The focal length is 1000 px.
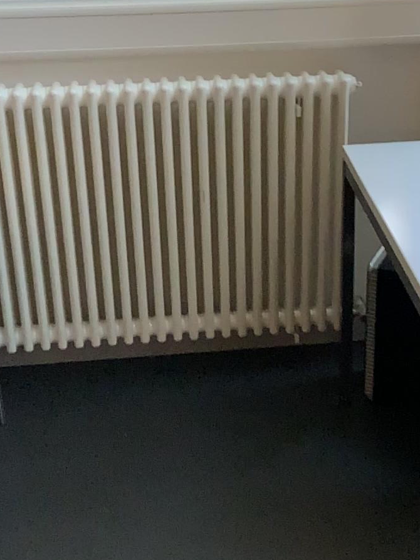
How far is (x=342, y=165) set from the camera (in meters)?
2.63

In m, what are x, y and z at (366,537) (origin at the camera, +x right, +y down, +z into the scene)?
(0.35, 0.57, 2.24)

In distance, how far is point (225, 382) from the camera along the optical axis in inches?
111

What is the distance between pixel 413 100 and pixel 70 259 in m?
1.03

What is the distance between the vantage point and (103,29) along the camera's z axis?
8.23 feet

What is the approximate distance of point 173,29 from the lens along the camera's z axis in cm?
250

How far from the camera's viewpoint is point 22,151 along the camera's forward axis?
2611 mm

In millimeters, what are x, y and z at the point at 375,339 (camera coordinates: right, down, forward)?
(441, 158, 2660)

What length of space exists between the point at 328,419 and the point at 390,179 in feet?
2.46

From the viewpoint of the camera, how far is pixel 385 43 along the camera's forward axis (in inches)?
101

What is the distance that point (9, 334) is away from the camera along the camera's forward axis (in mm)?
2813

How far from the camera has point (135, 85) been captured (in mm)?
2564

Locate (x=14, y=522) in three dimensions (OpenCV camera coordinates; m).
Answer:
(-0.44, 0.55, 2.33)

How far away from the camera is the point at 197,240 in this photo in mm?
2733
